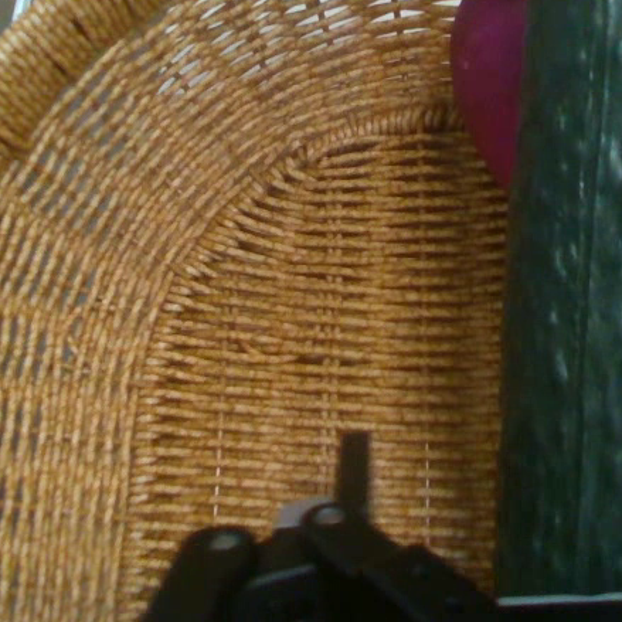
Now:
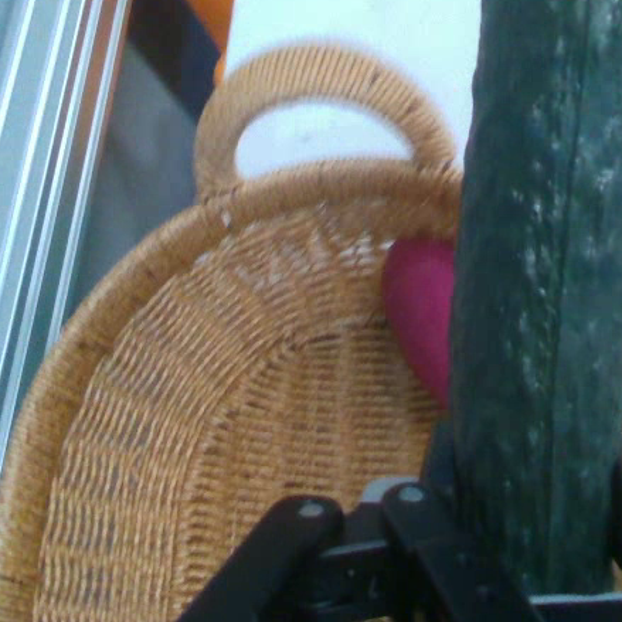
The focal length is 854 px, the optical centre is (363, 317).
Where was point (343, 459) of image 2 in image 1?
[384, 322]
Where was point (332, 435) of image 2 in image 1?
[366, 288]
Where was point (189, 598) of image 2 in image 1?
[154, 527]
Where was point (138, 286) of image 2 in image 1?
[62, 47]
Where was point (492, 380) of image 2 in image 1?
moved
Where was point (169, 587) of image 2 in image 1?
[125, 507]
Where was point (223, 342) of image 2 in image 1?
[199, 157]
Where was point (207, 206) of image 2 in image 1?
out of view
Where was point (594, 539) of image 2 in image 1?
moved
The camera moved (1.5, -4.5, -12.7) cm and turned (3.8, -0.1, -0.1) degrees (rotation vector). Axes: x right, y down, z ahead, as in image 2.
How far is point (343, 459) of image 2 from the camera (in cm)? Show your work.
Same point in image 1: (384, 322)
Lens distortion: small
Corrected for the turn = (384, 322) rotated by (-3.8, 0.1, 0.1) degrees = (385, 379)
Parallax in y = 379 - 459 = -80 px
Pixels from centre = 379 - 317 = 62 px
Depth = (focal length * move down - pixels from centre * move ahead) / parallax = (854 * (-4.5) - 62 * (-12.7)) / (-80) = (-3843 - (-787.4)) / (-80) = -3055.6 / (-80) = 38.2 cm
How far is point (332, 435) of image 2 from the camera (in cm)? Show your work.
Same point in image 1: (366, 288)
Lens distortion: small
Corrected for the turn = (366, 288) rotated by (-3.8, 0.1, 0.1) degrees = (367, 345)
Parallax in y = 345 - 435 = -90 px
Pixels from centre = 345 - 317 = 28 px
Depth = (focal length * move down - pixels from centre * move ahead) / parallax = (854 * (-4.5) - 28 * (-12.7)) / (-90) = (-3843 - (-355.6)) / (-90) = -3487.4 / (-90) = 38.7 cm
